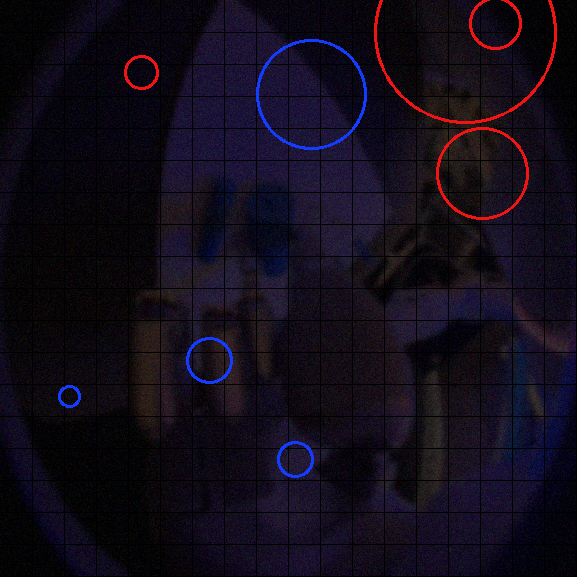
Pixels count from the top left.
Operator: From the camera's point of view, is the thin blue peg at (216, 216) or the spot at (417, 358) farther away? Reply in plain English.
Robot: The spot at (417, 358), I'd say.
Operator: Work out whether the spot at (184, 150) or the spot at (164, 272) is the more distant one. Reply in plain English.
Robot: That would be the spot at (164, 272).
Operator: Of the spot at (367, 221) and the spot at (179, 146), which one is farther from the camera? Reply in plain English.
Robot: The farther one is the spot at (367, 221).
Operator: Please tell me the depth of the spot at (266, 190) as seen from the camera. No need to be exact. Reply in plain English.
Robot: Around 0.11 m.
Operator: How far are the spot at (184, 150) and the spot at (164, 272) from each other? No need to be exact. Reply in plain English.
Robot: 0.08 m or so.
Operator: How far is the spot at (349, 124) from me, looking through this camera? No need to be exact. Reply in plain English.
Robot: Looks like 0.11 m.
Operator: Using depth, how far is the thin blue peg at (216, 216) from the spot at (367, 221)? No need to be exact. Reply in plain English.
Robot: Close to 0.26 m.
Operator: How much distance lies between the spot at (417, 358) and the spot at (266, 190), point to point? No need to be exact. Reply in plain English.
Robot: Close to 3.18 m.
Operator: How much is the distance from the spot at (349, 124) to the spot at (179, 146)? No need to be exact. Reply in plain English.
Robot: It comes to 0.13 m.
